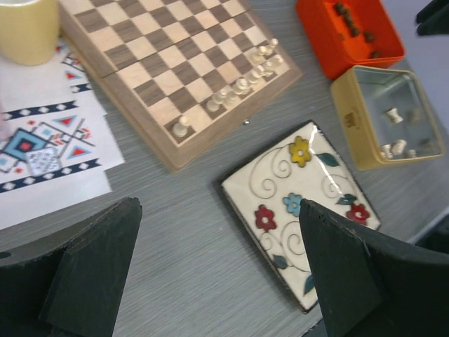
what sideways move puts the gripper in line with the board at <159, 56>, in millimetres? left by 82 millimetres
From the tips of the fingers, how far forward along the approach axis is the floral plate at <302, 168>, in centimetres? 19.4 centimetres
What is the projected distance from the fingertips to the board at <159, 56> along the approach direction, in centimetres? 27.1 centimetres
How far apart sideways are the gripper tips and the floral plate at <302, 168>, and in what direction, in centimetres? right by 12.5 centimetres
